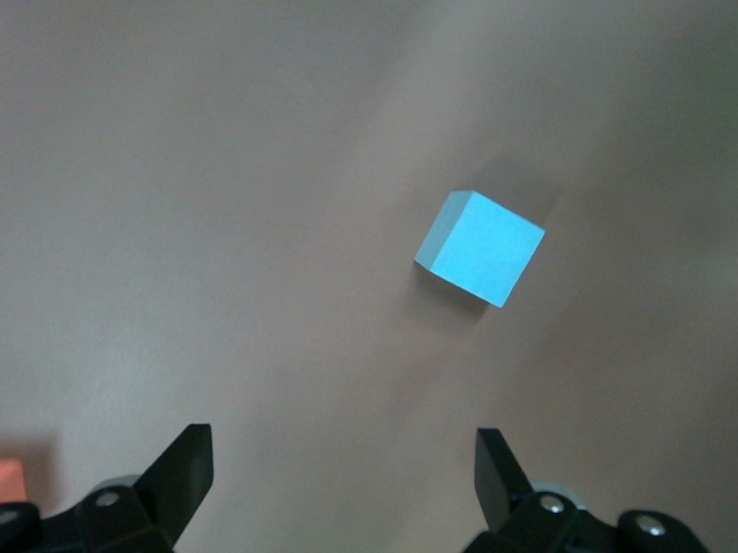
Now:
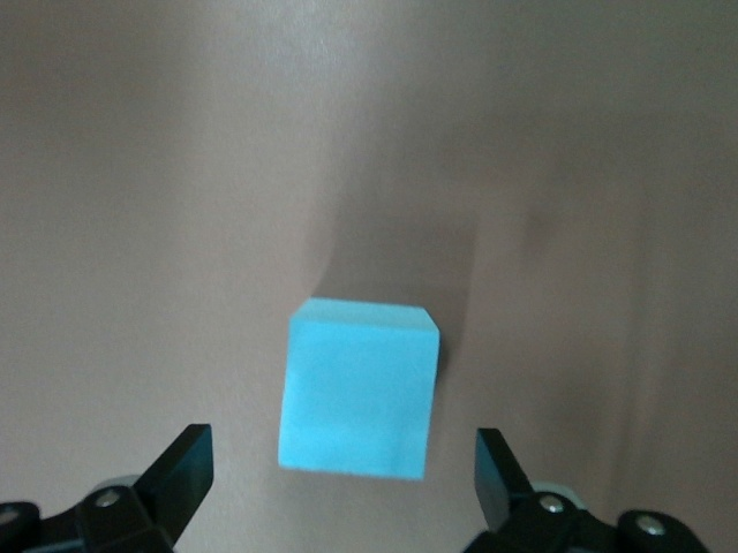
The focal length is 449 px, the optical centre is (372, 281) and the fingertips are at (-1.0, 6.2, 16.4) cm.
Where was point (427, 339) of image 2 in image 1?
[537, 232]
